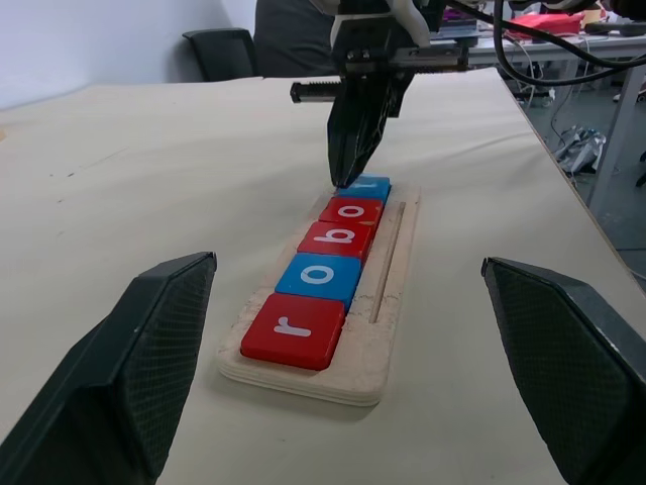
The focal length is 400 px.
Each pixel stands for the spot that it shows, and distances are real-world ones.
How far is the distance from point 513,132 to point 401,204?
200mm

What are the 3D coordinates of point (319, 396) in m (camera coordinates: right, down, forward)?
(0.000, 0.046, 0.125)

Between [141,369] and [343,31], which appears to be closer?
[141,369]

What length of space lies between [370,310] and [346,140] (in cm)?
11.2

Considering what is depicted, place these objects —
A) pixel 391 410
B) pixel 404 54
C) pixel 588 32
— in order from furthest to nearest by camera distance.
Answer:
pixel 588 32
pixel 404 54
pixel 391 410

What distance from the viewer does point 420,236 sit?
207mm

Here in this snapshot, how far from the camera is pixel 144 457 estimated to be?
0.063 m

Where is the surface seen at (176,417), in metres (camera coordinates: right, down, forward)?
(-0.027, 0.032, 0.075)

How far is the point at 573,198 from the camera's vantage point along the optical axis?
23.7 cm

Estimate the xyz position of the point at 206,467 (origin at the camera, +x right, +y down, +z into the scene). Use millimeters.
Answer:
(-29, 56, 102)

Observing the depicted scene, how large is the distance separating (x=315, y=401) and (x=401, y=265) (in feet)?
0.233

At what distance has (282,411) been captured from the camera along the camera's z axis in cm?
12.4

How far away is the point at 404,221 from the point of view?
204mm

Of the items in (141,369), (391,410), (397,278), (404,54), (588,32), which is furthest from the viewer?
(588,32)

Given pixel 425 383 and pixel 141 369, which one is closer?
pixel 141 369

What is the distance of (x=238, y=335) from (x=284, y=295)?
23 mm

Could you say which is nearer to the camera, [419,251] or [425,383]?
[425,383]

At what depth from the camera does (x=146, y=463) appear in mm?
63

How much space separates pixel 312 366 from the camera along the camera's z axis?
0.127 meters

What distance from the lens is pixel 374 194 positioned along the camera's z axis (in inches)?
8.47

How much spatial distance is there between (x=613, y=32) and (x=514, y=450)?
150.2 cm

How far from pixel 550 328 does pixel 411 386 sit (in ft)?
0.209

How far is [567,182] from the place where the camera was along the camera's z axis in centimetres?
25.6
